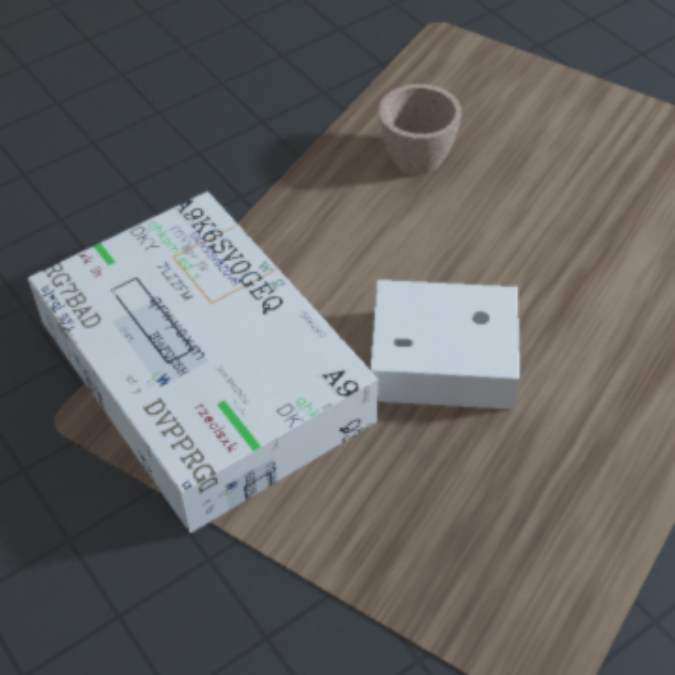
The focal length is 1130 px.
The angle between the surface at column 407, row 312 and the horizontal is 0°.
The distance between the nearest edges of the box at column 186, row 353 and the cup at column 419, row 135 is 12 cm.
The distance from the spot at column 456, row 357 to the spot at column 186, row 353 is 15 cm.
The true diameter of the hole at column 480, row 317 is 1 cm.
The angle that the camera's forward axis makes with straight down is 39°.
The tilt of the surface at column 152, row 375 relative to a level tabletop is 0°.
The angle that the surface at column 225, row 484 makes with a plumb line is 0°.
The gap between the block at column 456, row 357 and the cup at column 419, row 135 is 11 cm.
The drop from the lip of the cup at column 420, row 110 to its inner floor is 4 cm.
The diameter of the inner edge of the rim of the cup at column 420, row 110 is 5 cm.
